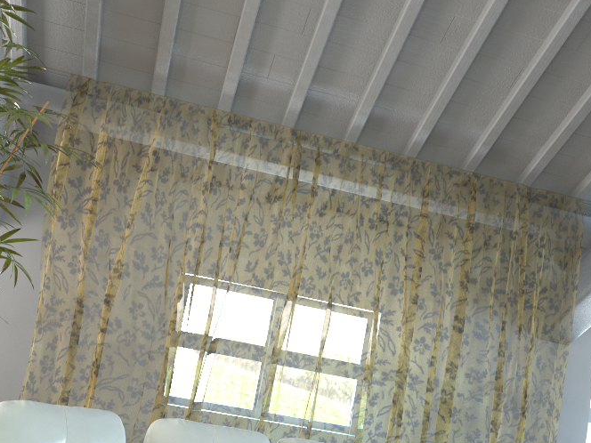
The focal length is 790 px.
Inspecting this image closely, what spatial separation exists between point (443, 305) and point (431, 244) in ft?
3.46

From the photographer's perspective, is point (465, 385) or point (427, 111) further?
point (465, 385)

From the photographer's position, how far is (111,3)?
459cm

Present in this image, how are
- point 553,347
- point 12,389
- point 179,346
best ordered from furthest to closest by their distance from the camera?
point 553,347 > point 179,346 > point 12,389

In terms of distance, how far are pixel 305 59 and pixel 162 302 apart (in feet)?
21.7

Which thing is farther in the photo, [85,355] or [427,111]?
[85,355]

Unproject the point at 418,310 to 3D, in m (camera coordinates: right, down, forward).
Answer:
(1.68, 1.21, 10.69)

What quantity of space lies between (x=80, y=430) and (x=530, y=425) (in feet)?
28.5

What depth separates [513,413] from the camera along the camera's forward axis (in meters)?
9.98

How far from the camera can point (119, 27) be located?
4727 millimetres

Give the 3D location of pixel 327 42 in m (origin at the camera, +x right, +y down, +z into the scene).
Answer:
(0.19, -1.06, 4.68)

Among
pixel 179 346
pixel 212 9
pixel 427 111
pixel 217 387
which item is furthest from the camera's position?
pixel 179 346

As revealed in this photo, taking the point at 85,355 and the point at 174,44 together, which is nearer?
the point at 174,44

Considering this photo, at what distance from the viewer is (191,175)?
1096 centimetres

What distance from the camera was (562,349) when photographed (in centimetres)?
1057

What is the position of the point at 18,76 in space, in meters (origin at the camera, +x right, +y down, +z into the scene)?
(-1.23, -0.64, 3.56)

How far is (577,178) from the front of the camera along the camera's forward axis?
5.44 meters

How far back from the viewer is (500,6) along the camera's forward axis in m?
4.29

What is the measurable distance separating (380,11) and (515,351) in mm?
7029

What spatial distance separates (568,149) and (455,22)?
135 centimetres

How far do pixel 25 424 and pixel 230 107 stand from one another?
2839 millimetres

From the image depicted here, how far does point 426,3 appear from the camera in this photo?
4.39 meters

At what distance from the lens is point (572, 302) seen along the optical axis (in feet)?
34.6
